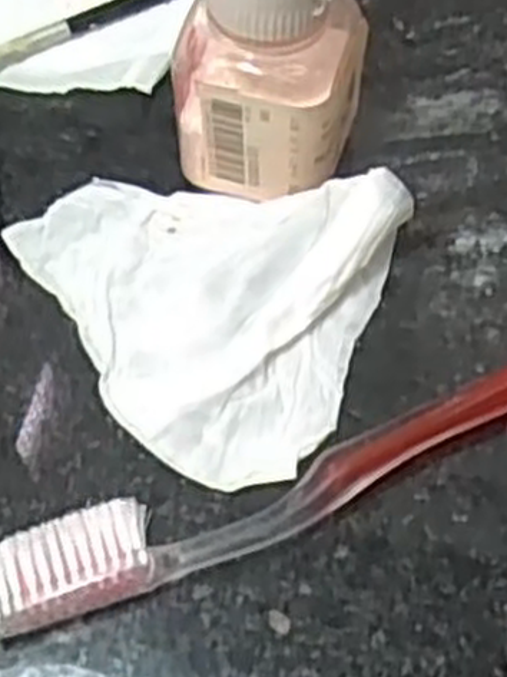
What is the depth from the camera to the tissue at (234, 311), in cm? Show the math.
Edges: (3, 231), (399, 231)
Actual size parallel to the image plane ≈ 9.7 cm
Size in the image = 399 − 3 = 396 px
Focal length ≈ 1080 px
Distance = focal length × actual size ÷ size in the image = 1080 × 9.7 ÷ 396 = 26.5 cm
